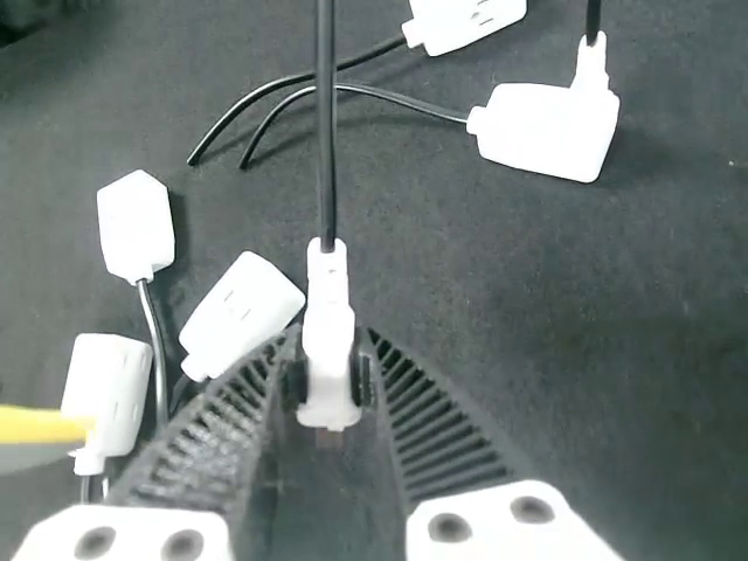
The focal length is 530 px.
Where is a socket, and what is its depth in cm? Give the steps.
Position in the image: (242, 310)
Endpoints: (187, 376), (280, 272)
Span in the image = sqrt((280 - 187)**2 + (376 - 272)**2) = 140 px
True span ~ 5.7 cm
Distance = focal length * true span / span in the image = 530 * 5.7 / 140 = 21.6 cm
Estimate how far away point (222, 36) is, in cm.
30.2
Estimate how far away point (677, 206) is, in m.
0.18
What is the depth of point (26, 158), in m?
0.33
